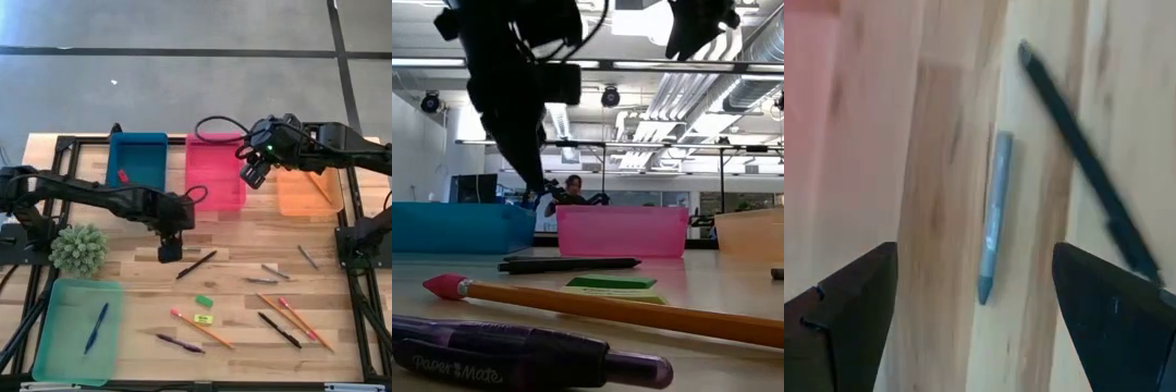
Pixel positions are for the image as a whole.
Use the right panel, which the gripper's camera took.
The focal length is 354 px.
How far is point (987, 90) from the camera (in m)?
0.19
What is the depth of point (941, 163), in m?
0.19
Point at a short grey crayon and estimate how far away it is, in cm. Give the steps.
Position in the image: (995, 213)
Opposite edges: (984, 304), (1006, 132)
Apparent span = √((1006 − 984)² + (304 − 132)²) = 173 px
Physical span ≈ 9.1 cm
Distance from the camera = focal length × physical span / apparent span = 354 × 9.1 / 173 = 18.6 cm
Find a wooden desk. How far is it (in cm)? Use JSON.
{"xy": [871, 163], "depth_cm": 18.5}
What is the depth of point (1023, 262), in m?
0.19
